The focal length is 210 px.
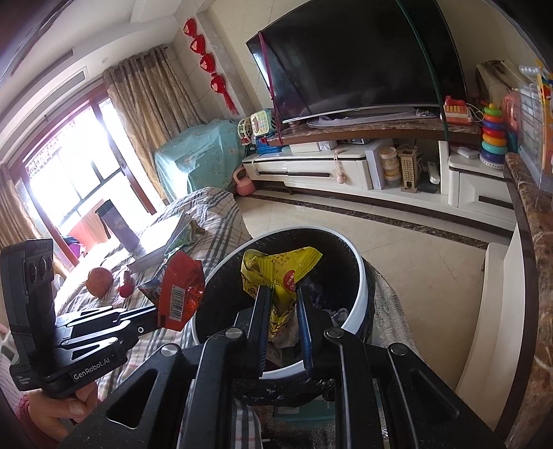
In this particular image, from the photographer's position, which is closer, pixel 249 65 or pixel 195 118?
pixel 249 65

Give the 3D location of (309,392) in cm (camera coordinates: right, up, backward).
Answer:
(2.4, -12.9, -14.2)

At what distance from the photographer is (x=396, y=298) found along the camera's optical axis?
1.490ft

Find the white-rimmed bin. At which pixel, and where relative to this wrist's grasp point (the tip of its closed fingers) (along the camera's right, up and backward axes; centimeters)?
[359, 290], offset (6.6, -0.9, -4.0)

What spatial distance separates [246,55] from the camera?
4.261ft

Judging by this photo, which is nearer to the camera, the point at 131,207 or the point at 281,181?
the point at 281,181

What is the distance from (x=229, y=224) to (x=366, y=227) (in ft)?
2.453

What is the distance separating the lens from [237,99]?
163.1 centimetres

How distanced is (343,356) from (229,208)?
1.949 ft

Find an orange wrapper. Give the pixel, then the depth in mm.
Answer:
(180, 290), 160 mm

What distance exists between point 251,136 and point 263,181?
1.356 feet

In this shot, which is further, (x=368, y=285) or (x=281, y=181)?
(x=281, y=181)

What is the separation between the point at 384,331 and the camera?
389 mm

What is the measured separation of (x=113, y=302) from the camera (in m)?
0.383

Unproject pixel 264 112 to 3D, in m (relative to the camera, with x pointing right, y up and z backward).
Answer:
(-0.122, 0.932, -1.394)

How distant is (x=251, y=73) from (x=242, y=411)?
2.071 metres

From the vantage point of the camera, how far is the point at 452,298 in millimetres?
530

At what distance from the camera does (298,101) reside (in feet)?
3.870

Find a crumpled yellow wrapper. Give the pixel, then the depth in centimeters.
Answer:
(276, 272), 13.6 centimeters

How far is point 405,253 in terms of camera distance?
77.2 centimetres
